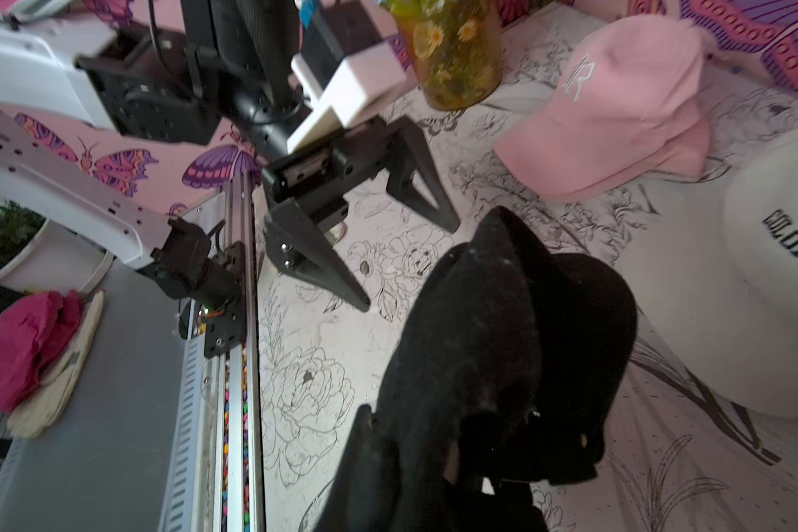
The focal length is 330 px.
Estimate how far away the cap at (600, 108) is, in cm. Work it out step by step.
True size ≈ 16.8 cm
Edges: (588, 36), (614, 187)
Size in the image = √((614 − 588)² + (187 − 36)²) = 153 px
Distance from the camera = focal length × true size ÷ size in the image = 330 × 16.8 ÷ 153 = 36.2 cm
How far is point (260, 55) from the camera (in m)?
0.219
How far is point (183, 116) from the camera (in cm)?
24.3
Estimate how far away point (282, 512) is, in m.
0.345
